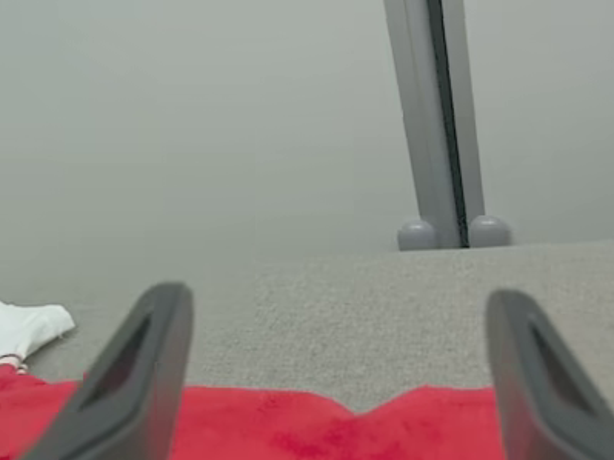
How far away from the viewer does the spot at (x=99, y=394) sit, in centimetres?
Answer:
I'd estimate 8.7 cm.
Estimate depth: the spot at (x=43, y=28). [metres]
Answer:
The depth is 0.772 m.
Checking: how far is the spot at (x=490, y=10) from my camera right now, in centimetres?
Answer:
Somewhere near 64.4 cm.
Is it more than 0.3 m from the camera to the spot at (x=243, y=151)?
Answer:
yes
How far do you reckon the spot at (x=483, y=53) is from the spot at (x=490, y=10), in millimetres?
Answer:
Somewhere around 37 mm.
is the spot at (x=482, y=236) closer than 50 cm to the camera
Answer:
no
